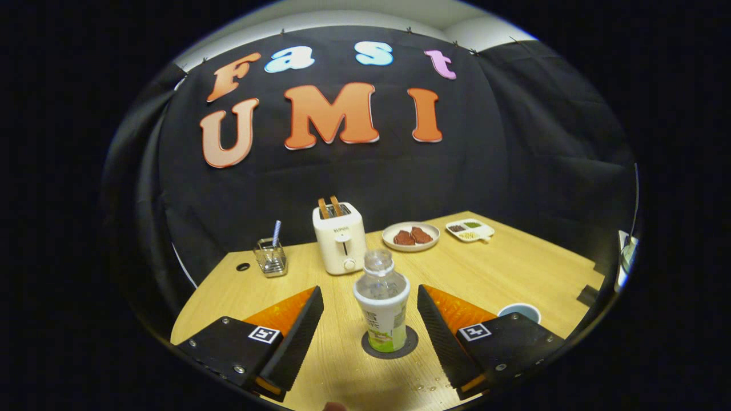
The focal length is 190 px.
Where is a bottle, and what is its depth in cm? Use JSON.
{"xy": [381, 289], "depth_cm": 16.2}
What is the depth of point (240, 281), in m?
0.424
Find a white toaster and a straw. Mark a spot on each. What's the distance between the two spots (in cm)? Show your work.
White toaster: at (338, 230), depth ≈ 43.2 cm
Straw: at (277, 226), depth ≈ 53.2 cm
Gap in the image plane ≈ 21.3 cm
Depth gap = 53.2 - 43.2 = 10.0 cm
Straight-line distance = sqrt(gap in the image plane^2 + depth gap^2) = sqrt(21.3^2 + 10.0^2) = 23.5 cm
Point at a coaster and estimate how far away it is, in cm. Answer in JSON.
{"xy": [412, 338], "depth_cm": 24.1}
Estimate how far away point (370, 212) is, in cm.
76.5
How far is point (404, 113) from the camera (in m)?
0.704
